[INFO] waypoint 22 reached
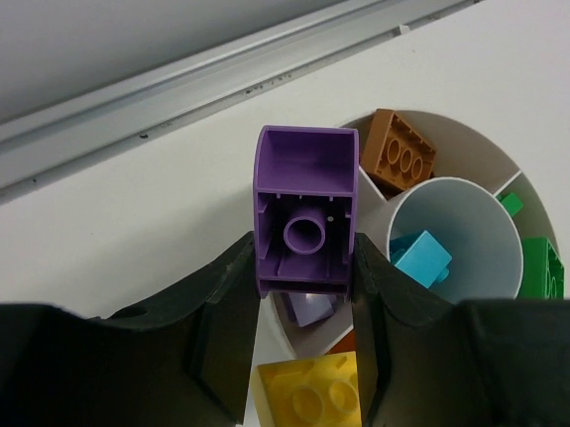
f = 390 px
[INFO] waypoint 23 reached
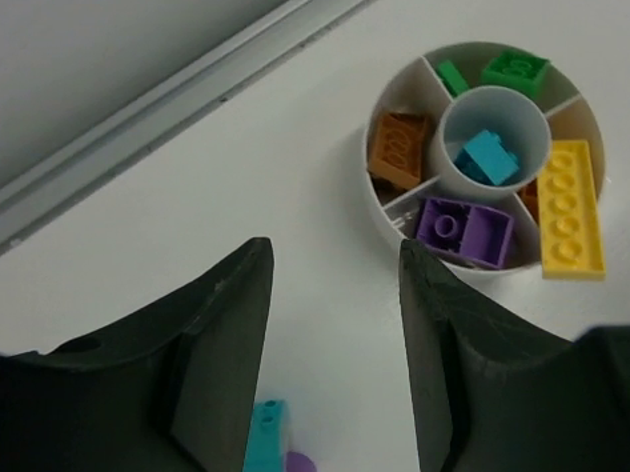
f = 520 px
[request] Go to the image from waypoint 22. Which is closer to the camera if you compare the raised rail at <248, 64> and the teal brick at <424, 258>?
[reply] the teal brick
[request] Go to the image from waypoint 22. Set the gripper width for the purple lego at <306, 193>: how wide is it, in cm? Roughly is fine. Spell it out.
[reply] three centimetres
